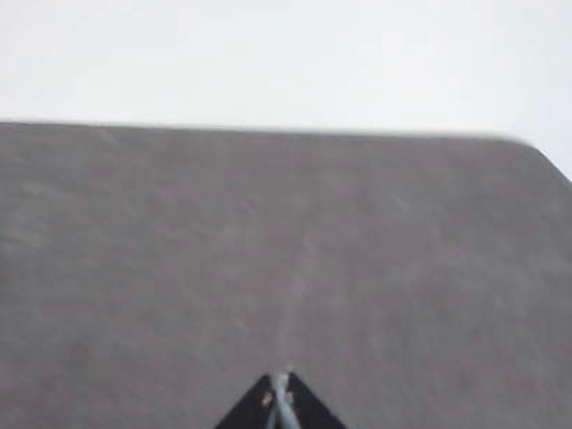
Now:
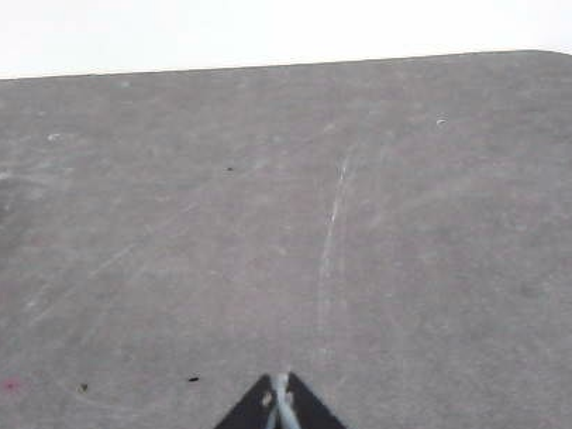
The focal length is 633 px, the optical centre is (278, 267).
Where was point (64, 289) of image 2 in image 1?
[31, 354]
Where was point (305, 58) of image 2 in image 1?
[280, 125]
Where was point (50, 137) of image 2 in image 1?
[29, 189]
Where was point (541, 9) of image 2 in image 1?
[502, 99]
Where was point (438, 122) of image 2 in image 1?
[400, 202]
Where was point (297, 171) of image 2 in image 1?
[265, 243]
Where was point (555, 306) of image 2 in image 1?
[490, 402]
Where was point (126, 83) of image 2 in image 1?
[106, 136]
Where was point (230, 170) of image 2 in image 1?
[201, 236]
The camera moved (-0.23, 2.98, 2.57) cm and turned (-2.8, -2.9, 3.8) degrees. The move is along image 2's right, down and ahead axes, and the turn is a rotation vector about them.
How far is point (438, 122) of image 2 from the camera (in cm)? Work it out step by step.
Match in image 1: (400, 202)
Lens distortion: small
With the camera's turn undone = (400, 202) rotated by (2.8, 2.9, -3.8) degrees = (429, 160)
Disparity in y = 160 − 122 = 38 px
Pixels from centre = 160 − 267 = -107 px
Depth = (focal length × move down − pixels from centre × move ahead) / disparity = (633 × 2.98 − (-107) × 2.57) / 38 = (1886.34 − (-274.99)) / 38 = 2161.33 / 38 = 56.9 cm
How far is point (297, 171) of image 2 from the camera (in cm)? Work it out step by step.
Match in image 1: (265, 243)
Lens distortion: small
With the camera's turn undone = (265, 243) rotated by (2.8, 2.9, -3.8) degrees = (294, 212)
Disparity in y = 212 − 171 = 41 px
Pixels from centre = 212 − 267 = -55 px
Depth = (focal length × move down − pixels from centre × move ahead) / disparity = (633 × 2.98 − (-55) × 2.57) / 41 = (1886.34 − (-141.35)) / 41 = 2027.69 / 41 = 49.5 cm
